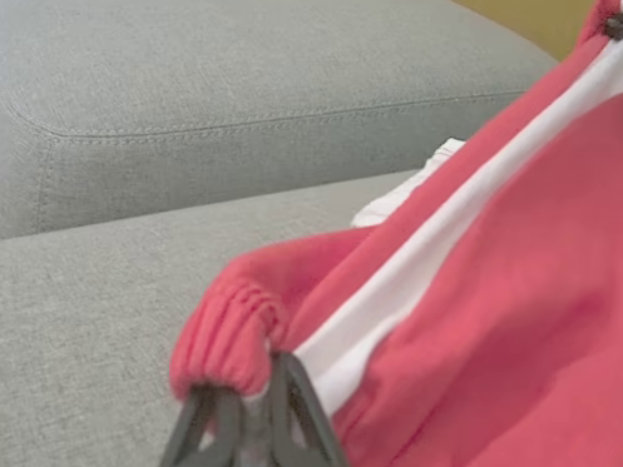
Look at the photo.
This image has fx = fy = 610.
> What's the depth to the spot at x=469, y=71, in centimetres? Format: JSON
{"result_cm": 58}
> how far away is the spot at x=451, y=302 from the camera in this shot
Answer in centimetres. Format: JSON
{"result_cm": 15}
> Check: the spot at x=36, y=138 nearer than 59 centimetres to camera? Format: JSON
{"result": true}
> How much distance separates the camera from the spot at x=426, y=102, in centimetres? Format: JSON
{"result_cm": 54}
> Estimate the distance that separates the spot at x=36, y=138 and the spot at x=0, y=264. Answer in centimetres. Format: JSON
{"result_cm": 23}
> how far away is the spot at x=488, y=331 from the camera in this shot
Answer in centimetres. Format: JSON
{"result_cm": 14}
